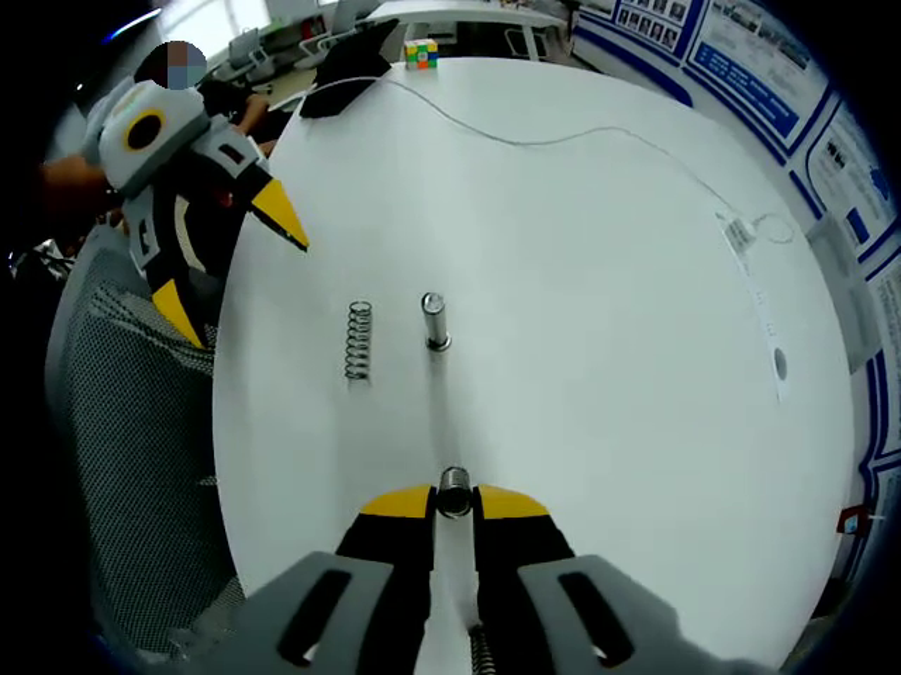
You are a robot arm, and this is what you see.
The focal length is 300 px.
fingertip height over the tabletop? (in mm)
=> 48mm
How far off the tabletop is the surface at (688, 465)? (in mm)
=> 0mm
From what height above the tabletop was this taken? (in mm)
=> 186mm
